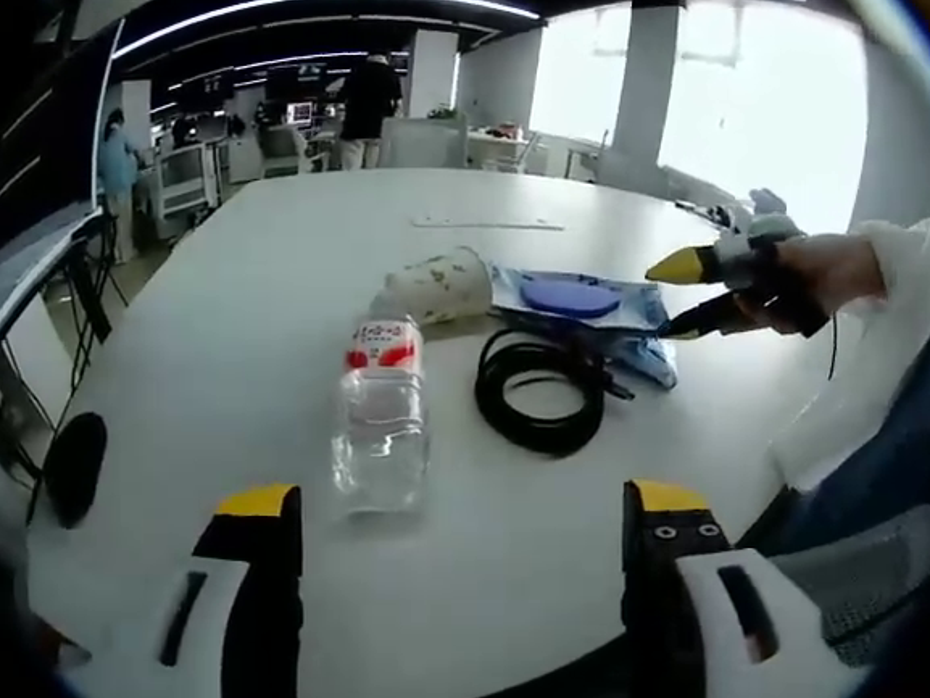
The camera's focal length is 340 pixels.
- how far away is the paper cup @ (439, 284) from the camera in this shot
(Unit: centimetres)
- 28.7 centimetres
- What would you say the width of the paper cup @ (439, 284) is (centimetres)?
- 5.7 centimetres
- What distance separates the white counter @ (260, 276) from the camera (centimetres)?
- 37.4 centimetres
